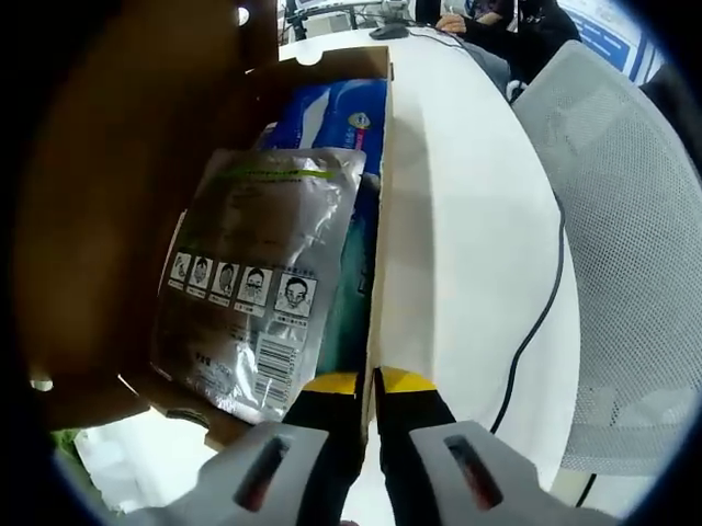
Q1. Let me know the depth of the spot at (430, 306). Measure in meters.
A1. Approx. 0.147 meters.

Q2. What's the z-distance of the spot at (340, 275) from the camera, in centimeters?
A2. Approx. 10.8 centimeters.

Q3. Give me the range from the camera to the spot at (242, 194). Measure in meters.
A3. Approx. 0.125 meters.

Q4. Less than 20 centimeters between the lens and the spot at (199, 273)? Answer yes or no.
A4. Yes.

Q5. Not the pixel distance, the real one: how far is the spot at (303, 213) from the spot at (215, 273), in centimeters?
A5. Approx. 6.0 centimeters.

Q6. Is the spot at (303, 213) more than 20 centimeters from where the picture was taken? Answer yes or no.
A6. No.

